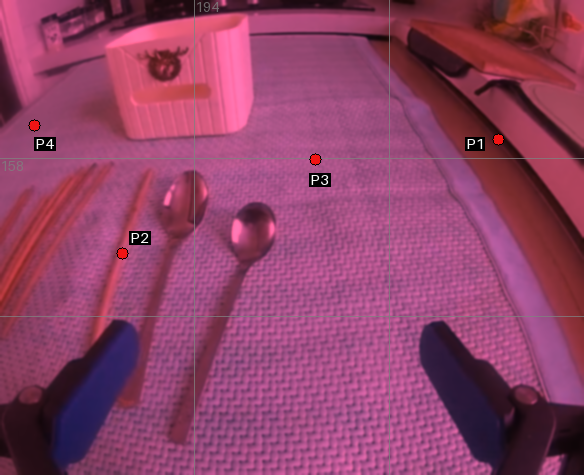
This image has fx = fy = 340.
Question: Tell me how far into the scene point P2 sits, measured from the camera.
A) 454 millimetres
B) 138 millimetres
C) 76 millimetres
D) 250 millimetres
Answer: D) 250 millimetres

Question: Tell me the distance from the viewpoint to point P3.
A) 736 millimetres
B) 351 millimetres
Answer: B) 351 millimetres

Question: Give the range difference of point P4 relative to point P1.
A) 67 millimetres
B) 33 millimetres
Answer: A) 67 millimetres

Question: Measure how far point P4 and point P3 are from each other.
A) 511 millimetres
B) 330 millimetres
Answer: A) 511 millimetres

